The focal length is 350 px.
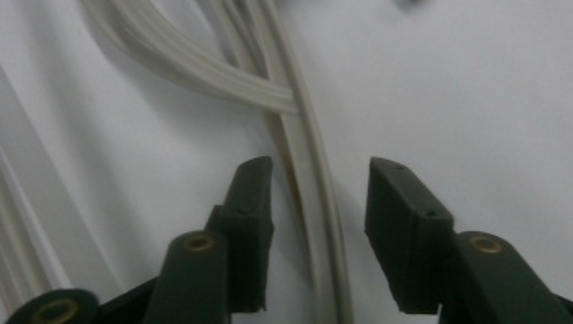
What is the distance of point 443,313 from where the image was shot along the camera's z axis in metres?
0.071

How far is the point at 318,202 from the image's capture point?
95 mm

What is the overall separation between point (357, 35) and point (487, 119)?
0.196ft

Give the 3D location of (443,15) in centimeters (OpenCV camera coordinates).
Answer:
(6.5, -6.1, 14.6)

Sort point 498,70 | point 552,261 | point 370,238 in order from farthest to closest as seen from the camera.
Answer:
point 498,70, point 552,261, point 370,238

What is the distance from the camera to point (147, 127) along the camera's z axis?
0.121 m

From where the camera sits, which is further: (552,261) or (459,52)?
(459,52)

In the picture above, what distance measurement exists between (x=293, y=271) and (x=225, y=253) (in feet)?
0.163

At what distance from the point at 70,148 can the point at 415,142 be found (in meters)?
0.119

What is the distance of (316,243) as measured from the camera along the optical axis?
0.100 metres

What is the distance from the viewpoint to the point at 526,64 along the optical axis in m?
0.143

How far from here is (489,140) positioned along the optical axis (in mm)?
131

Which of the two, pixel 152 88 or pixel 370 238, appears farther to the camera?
pixel 152 88

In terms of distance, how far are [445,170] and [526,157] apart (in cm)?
3.3

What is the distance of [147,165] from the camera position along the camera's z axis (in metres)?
0.117

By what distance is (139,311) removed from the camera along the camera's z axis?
63 mm

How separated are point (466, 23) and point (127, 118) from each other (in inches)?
5.45

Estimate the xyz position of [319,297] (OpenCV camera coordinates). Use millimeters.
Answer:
(10, 41, 107)

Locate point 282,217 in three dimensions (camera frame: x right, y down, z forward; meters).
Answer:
(-0.001, 0.016, 0.102)

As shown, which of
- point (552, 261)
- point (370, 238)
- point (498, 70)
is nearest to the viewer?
point (370, 238)

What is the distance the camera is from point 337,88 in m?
0.132

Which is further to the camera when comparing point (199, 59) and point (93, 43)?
point (93, 43)

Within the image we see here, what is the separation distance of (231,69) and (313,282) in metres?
0.068
